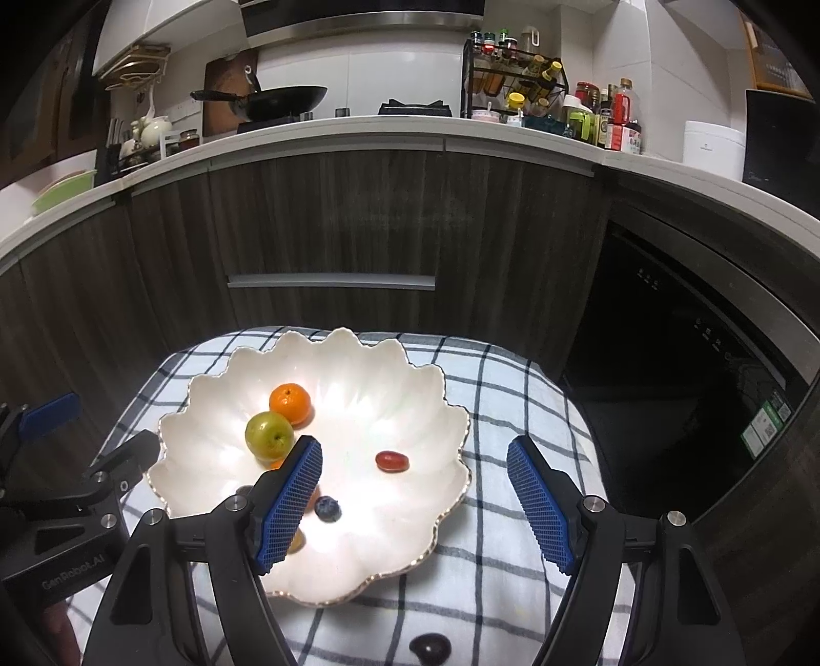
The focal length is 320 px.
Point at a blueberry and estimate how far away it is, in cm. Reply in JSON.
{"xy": [327, 508], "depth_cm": 22.8}
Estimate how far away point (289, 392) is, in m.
0.302
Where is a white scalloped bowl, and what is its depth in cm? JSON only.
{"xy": [410, 390], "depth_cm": 31.2}
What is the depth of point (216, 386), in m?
0.290
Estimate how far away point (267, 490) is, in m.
0.077
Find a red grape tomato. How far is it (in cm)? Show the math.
Pixel: (392, 461)
Opposite edges: (375, 462), (409, 462)
Span in pixels = 409 - 375 = 34 px
Actual span ≈ 3.0 cm
Depth = focal length × actual span / span in pixels = 320 × 3.0 / 34 = 28.2 cm
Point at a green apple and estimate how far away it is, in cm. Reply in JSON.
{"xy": [269, 434], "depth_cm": 25.4}
